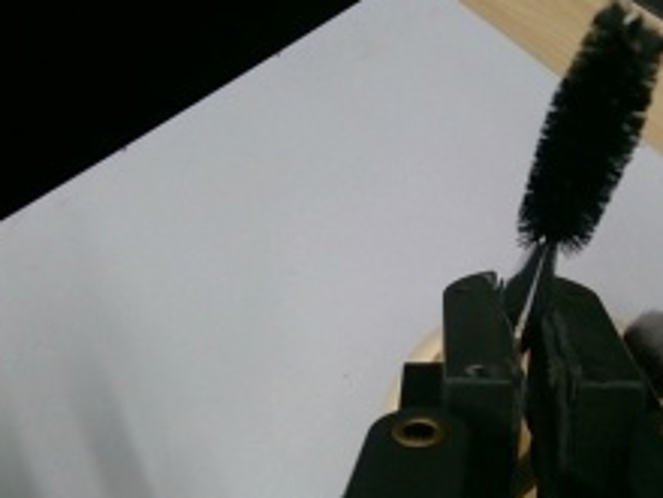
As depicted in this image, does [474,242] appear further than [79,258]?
No

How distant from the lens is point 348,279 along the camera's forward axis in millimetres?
371

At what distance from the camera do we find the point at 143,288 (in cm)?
41.6

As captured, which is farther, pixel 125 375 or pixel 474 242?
pixel 125 375

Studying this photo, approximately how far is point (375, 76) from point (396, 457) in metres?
0.410

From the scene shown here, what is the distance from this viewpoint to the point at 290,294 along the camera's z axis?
1.242 ft

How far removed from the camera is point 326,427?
32.8 cm

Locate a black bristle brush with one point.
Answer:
[595, 128]

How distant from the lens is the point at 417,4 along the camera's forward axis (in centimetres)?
48.0

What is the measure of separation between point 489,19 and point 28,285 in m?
0.362

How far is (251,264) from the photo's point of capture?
39.9 cm

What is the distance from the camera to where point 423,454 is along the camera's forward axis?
0.219 feet

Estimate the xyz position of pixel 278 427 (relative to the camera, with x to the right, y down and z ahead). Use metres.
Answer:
(-0.025, 0.090, 0.337)

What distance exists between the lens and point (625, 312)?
305mm

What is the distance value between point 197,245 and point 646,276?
26.3 cm

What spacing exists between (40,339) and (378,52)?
28.2cm

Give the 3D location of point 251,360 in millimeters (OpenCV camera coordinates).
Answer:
(-41, 60, 363)

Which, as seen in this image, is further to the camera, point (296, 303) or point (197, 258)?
point (197, 258)
